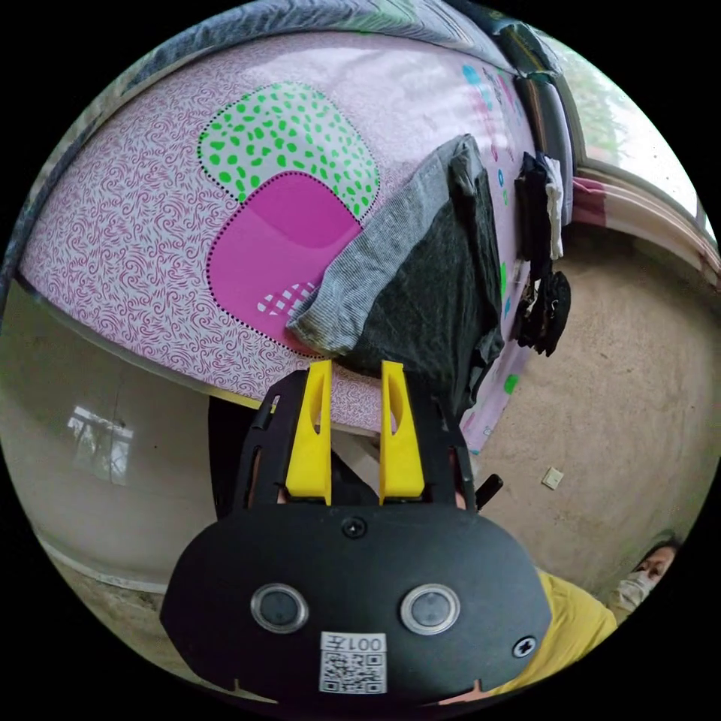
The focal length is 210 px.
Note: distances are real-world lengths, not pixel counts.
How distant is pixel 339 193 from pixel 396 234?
8.1cm

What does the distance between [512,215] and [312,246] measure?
0.70m

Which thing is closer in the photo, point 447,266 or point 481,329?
point 447,266

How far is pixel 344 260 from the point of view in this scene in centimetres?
17.8

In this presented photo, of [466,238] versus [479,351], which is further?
[479,351]

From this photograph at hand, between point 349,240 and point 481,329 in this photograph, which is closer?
point 349,240

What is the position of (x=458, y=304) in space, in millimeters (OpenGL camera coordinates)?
(176, 112, -354)

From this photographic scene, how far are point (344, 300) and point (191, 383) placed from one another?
0.15m

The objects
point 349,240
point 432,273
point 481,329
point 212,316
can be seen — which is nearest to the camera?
point 212,316

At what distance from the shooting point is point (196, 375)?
130 mm

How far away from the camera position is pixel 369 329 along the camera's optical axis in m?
0.22

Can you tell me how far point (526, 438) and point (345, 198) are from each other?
1518 mm

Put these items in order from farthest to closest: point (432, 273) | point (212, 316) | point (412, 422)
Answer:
point (432, 273) → point (212, 316) → point (412, 422)

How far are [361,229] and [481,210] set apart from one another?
30.7 centimetres

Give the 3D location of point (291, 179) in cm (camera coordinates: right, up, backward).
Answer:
(-5.3, 14.0, -11.7)

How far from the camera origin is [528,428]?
1062 millimetres

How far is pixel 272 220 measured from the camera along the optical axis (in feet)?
0.41

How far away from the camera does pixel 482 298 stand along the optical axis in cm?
41.9

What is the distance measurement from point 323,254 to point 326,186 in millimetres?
61

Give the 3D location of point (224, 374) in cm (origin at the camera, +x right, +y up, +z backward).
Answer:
(-10.8, -0.7, -14.6)

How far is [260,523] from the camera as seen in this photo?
0.147 feet

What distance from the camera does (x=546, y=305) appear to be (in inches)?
29.14

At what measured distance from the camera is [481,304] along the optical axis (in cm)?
43.5
